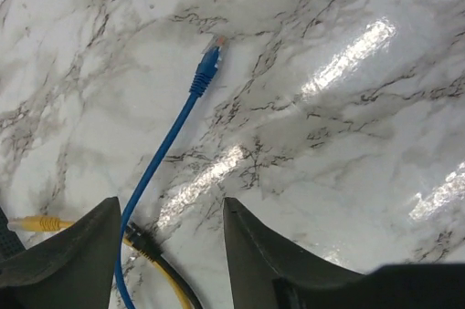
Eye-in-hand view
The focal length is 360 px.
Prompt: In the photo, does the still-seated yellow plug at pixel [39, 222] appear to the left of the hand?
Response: yes

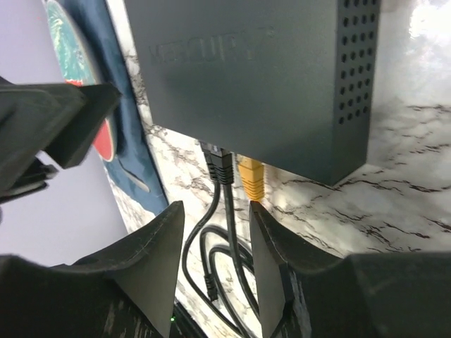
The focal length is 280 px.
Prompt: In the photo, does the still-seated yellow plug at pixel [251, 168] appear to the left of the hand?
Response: no

